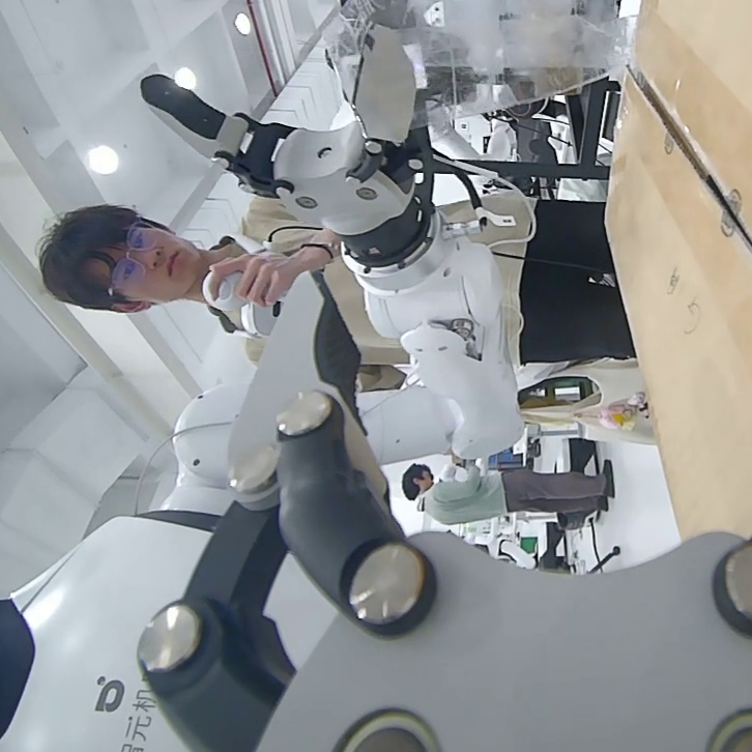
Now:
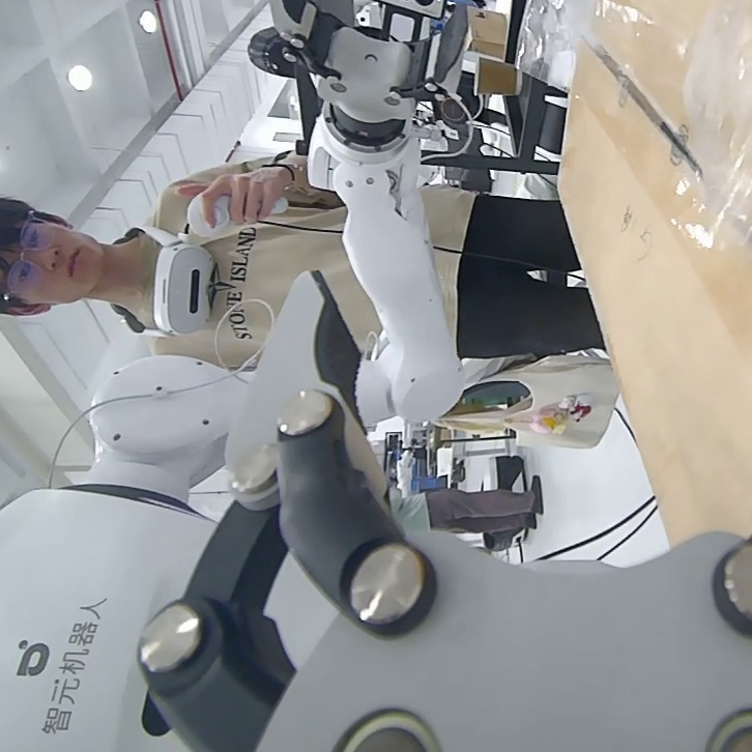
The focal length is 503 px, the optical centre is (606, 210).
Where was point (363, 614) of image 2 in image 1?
on the gripper
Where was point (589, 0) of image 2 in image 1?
[634, 27]
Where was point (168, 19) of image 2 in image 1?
[260, 20]
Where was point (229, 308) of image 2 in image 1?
hidden
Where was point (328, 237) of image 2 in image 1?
hidden
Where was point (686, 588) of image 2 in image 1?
on the gripper
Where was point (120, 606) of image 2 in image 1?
hidden
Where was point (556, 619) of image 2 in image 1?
on the gripper
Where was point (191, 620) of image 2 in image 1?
on the gripper
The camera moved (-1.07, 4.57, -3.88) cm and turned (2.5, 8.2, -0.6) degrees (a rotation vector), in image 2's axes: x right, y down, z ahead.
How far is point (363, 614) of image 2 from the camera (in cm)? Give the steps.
Same point in image 1: it moves with the camera, so can't triangulate
Depth ≈ 4.9 cm
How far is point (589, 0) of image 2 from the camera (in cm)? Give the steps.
Same point in image 1: (634, 27)
Lens distortion: small
Without the rotation = (634, 27) rotated by (-2.5, -8.2, 0.6) degrees = (564, 51)
Parallax in y = 51 − 0 = 51 px
Pixels from centre = 51 − 210 = -159 px
Depth = (focal length × move down − pixels from centre × move ahead) / parallax = (503 × 4.57 − (-159) × (-3.88)) / 51 = (2298.71 − 616.92) / 51 = 1681.79 / 51 = 33.0 cm
